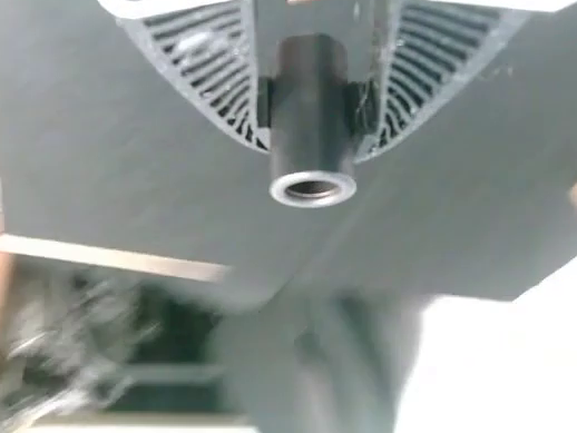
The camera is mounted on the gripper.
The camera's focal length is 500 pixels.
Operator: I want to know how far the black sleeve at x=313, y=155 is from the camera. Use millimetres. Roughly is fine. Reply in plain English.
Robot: About 109 mm from the camera.
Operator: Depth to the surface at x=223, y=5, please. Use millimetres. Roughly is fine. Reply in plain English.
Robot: Around 84 mm.
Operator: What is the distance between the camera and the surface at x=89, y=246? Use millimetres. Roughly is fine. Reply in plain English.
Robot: Close to 480 mm.
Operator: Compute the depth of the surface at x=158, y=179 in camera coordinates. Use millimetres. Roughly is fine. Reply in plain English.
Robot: It's about 424 mm away.
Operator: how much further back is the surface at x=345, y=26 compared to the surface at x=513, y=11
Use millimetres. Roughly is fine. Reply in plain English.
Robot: By about 254 mm.
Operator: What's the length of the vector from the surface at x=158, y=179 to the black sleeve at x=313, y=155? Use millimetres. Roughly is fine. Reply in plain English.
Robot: roughly 335 mm
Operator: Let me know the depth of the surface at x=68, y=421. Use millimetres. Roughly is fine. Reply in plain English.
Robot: Close to 857 mm.
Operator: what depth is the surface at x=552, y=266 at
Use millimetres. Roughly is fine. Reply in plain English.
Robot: 563 mm, roughly.
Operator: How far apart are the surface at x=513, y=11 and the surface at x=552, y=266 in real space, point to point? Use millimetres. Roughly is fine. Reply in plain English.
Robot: Somewhere around 557 mm.
